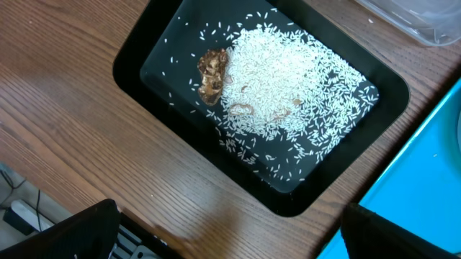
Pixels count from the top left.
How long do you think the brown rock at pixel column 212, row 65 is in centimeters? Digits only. 6.0
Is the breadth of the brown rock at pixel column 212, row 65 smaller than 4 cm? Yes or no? yes
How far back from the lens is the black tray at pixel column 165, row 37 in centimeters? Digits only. 28.4
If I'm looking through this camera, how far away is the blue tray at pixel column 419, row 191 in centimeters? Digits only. 26.4
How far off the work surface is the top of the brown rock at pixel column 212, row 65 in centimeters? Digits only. 3.1
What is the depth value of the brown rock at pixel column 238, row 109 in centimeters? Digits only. 28.1
